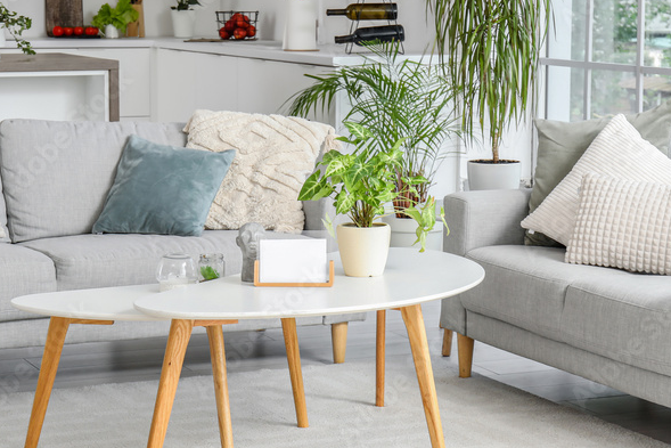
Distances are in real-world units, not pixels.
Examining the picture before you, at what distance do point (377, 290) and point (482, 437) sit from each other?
0.59 meters

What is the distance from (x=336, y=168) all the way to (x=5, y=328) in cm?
116

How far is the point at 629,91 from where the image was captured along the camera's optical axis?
17.8 ft

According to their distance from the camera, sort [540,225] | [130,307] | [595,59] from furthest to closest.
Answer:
[595,59] > [540,225] > [130,307]

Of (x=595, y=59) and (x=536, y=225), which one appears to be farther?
(x=595, y=59)

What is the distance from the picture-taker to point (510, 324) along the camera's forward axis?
371cm

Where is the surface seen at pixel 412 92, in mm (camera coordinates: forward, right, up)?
(5646, 345, 583)

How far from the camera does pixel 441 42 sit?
542 cm

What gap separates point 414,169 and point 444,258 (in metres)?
2.47

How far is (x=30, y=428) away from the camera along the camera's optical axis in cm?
313

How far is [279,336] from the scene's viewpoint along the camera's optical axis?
4450 mm

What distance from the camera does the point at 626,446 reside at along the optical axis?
3287 millimetres

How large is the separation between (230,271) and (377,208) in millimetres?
805

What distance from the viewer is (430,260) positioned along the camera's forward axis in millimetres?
3390

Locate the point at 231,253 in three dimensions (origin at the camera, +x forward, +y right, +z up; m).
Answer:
(3.89, -0.32, -0.09)

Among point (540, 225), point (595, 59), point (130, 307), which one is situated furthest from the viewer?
point (595, 59)

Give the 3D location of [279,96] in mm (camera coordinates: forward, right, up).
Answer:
(6443, -284, 649)

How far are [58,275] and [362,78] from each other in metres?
2.15

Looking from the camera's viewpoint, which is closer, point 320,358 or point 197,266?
point 197,266

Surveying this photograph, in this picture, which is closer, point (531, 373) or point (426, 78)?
point (531, 373)

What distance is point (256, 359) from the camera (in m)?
4.14

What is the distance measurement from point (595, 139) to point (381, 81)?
1781 mm

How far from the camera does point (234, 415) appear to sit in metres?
3.52
